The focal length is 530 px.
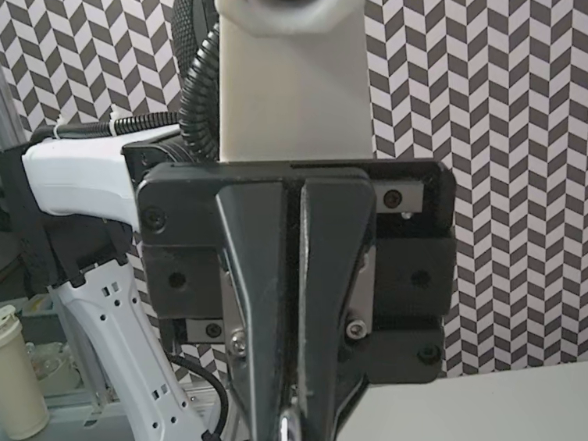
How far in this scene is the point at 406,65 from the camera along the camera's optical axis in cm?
68.4

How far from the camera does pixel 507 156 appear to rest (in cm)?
71.9

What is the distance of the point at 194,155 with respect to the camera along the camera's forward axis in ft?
0.632

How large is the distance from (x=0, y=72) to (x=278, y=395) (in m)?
0.740

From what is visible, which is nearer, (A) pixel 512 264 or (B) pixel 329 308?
(B) pixel 329 308

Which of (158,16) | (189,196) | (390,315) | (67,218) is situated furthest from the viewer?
(158,16)

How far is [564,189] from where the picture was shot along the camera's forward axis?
0.730 metres

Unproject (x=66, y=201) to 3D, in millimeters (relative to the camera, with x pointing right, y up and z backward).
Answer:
(-180, 12, -412)

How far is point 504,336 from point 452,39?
1.387ft

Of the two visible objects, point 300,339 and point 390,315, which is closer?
point 300,339

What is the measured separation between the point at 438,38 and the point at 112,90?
16.71 inches

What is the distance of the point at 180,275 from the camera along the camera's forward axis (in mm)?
177

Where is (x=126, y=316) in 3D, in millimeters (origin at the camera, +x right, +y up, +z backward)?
(-158, -89, -485)

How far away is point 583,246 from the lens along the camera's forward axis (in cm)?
75.6

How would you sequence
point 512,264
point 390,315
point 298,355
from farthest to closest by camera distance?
point 512,264 → point 390,315 → point 298,355

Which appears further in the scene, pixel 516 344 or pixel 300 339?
pixel 516 344

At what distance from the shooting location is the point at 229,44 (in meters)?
0.149

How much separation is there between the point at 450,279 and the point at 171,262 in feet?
0.304

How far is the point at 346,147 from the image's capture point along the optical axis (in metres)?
0.172

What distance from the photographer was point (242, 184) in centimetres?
15.3

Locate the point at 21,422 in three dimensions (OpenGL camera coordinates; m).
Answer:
(-0.425, -0.301, -0.778)

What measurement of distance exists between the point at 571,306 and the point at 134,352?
641 millimetres

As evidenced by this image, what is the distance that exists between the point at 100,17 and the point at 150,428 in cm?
48.1
